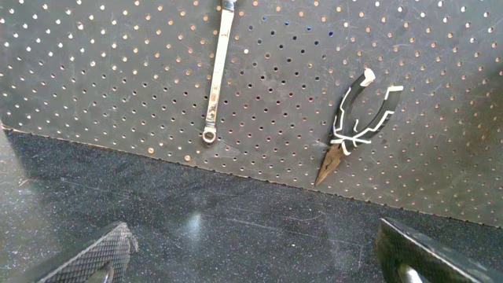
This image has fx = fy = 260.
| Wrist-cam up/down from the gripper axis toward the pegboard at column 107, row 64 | up |
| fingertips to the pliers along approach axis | 21.8 centimeters |
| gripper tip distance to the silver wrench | 25.1 centimeters |
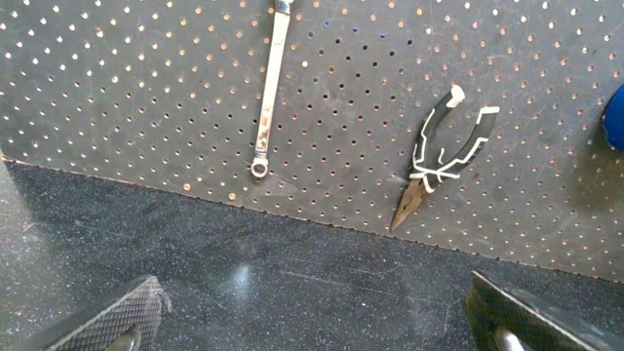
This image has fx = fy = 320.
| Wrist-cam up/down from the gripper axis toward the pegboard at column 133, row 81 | up |
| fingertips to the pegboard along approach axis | 24.3 centimeters |
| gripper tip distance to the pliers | 25.3 centimeters |
